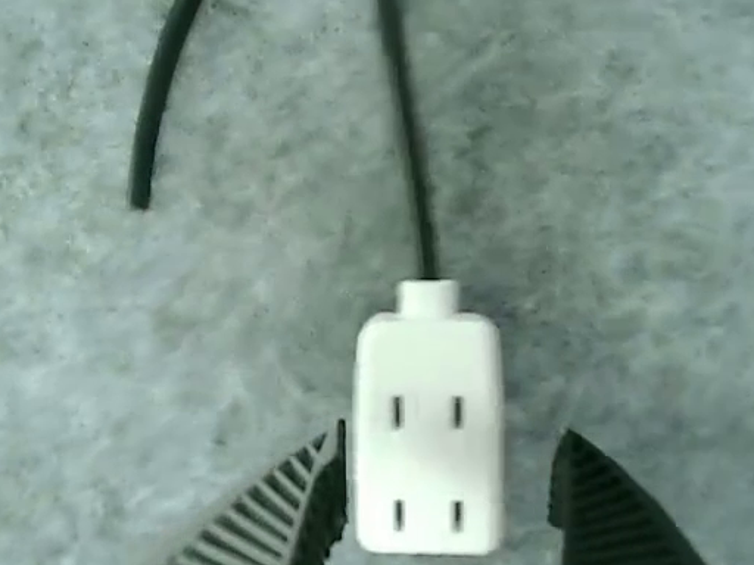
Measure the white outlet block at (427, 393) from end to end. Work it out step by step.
Physical span ≈ 5.1 cm
Opposite edges: (426, 553), (429, 279)
Span in pixels = √((429 - 426)² + (553 - 279)²) = 274 px
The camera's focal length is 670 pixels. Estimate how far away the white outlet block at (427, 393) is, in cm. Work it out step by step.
Distance from the camera = focal length · physical span / span in pixels = 670 · 5.1 / 274 = 12.5 cm
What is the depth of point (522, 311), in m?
0.137
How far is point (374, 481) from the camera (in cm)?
12.5
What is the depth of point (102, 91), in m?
0.140
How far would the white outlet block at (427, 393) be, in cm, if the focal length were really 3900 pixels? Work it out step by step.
Distance from the camera = focal length · physical span / span in pixels = 3900 · 5.1 / 274 = 72.6 cm
